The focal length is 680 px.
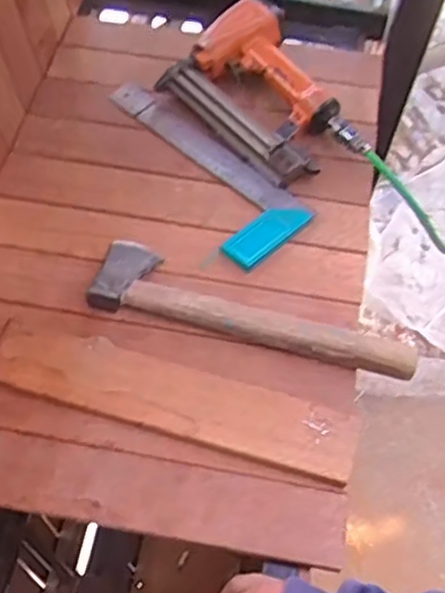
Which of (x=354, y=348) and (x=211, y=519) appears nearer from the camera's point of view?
(x=211, y=519)

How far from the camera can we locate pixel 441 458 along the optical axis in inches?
59.01

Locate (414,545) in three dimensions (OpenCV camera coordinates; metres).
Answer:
(0.388, 0.504, 1.351)

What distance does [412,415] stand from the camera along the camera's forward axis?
1.542m

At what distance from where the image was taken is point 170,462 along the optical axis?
0.569m

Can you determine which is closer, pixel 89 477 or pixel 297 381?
pixel 89 477

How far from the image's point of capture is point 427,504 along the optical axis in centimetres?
142.0

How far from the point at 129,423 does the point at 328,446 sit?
17.1 centimetres

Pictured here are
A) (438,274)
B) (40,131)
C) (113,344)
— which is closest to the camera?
(113,344)

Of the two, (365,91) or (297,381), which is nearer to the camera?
(297,381)

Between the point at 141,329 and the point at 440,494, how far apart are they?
3.419 ft

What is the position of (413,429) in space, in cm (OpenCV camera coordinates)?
(42.7, 30.1, 152.9)

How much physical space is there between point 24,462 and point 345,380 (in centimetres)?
29.7

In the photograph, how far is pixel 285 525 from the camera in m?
0.540

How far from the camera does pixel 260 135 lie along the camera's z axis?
782 millimetres

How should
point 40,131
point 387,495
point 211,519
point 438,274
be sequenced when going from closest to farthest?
point 211,519
point 40,131
point 387,495
point 438,274

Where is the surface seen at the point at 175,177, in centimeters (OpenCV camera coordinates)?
(-5.3, -13.0, 77.1)

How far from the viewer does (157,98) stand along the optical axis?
83.4 cm

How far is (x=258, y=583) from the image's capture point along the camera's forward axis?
50.9 cm

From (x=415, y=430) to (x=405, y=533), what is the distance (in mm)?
253

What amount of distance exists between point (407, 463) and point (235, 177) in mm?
946

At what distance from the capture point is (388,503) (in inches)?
55.02

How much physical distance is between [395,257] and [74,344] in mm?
1402
